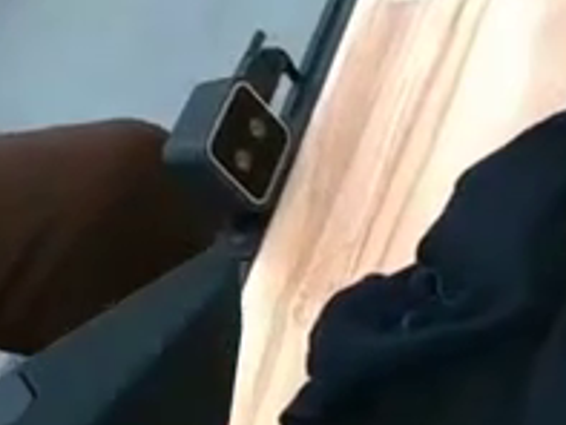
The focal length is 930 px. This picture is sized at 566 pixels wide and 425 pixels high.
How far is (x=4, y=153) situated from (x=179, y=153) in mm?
523

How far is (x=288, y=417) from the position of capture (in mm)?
349

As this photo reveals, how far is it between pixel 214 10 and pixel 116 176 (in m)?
1.20

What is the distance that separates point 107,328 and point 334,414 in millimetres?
256

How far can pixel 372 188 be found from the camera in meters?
0.41

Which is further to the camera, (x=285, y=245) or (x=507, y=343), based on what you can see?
(x=285, y=245)

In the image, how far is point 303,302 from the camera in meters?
0.39

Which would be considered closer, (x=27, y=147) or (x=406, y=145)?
(x=406, y=145)

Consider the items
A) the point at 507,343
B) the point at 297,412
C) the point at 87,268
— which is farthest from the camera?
the point at 87,268

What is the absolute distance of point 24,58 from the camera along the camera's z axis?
2297 mm

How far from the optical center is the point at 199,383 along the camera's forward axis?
9.1cm

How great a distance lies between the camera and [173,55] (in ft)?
6.44

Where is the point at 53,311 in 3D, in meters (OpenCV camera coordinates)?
(-0.203, 0.087, 0.873)

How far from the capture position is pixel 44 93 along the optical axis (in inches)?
84.40

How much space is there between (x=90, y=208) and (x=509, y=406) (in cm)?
62.8

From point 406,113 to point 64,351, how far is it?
0.35 meters

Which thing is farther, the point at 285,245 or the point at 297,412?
the point at 285,245

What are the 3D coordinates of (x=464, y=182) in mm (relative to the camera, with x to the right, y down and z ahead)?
(64, -11, 322)

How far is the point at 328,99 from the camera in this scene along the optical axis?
45.8 cm

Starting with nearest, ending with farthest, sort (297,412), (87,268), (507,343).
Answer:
1. (507,343)
2. (297,412)
3. (87,268)

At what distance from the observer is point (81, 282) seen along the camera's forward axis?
0.87 meters

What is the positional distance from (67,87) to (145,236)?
51.80 inches

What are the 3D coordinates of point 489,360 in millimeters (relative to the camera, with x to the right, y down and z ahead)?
(63, 45, 282)
